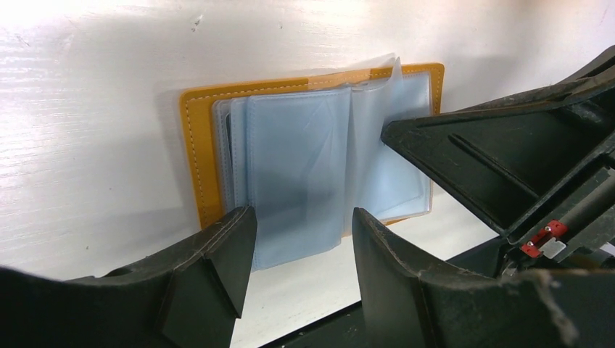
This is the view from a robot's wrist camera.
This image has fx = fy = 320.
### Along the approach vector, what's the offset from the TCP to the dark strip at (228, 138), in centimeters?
2.1 cm

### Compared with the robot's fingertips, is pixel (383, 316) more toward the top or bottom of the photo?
Bottom

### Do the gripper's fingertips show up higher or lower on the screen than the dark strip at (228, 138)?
Lower

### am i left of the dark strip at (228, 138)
No

